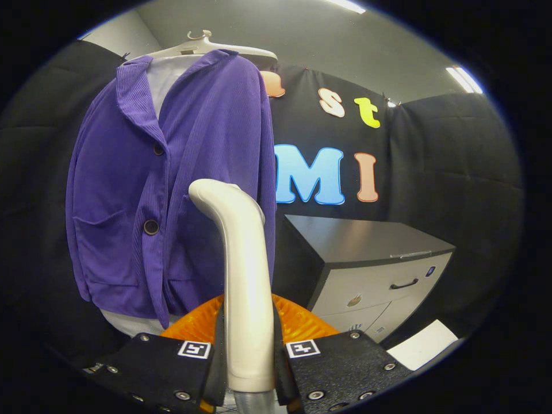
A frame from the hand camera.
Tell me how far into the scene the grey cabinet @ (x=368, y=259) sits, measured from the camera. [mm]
That's 308 millimetres.
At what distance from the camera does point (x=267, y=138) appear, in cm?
I'd estimate 29.3 centimetres.
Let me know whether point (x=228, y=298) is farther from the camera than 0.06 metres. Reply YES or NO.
YES
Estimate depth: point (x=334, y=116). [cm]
Depth: 88.7 centimetres.
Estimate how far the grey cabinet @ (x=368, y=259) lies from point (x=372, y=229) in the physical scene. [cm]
It's about 23.7 centimetres.
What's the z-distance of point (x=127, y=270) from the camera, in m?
The camera is 0.211 metres from point (x=127, y=270).
